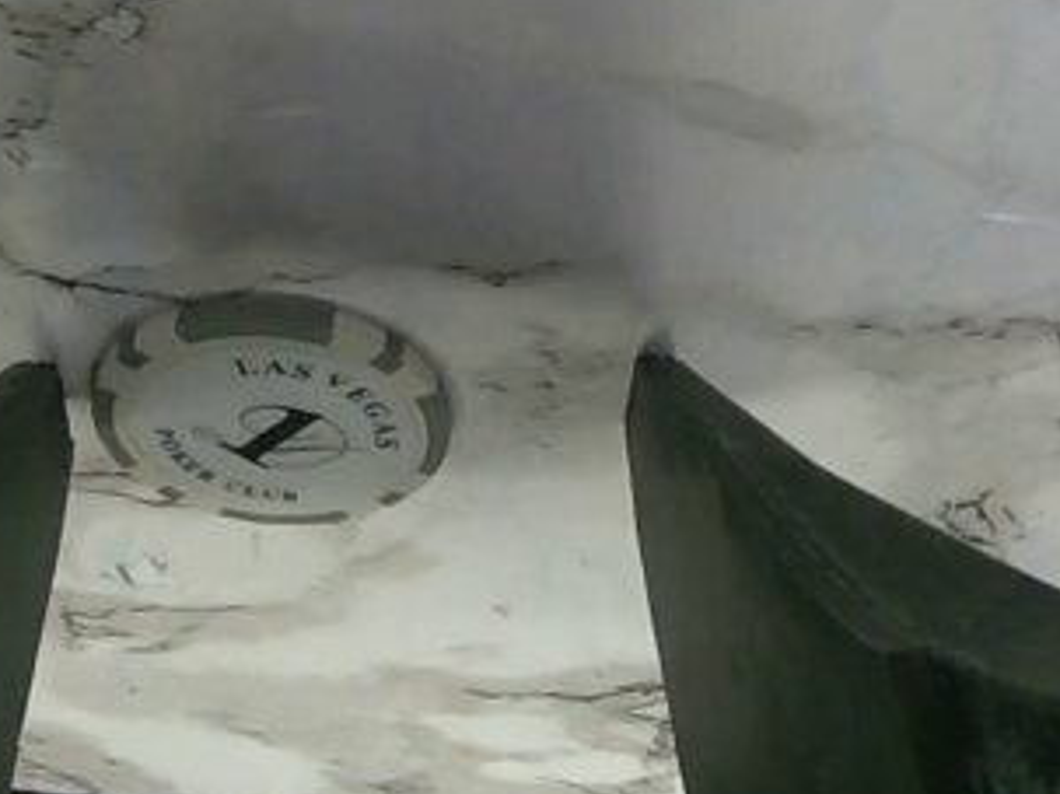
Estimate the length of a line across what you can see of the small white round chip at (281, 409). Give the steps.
True span ~ 3.9 cm
Edges: (96, 409), (449, 409)
Span in pixels = 449 - 96 = 353 px
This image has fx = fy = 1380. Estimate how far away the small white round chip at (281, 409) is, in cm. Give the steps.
Distance = focal length * true span / span in pixels = 1380 * 3.9 / 353 = 15.2 cm
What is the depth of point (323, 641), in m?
0.197
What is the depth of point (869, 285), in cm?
13.6
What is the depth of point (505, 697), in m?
0.209
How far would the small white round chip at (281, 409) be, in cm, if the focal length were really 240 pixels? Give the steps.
Distance = focal length * true span / span in pixels = 240 * 3.9 / 353 = 2.7 cm
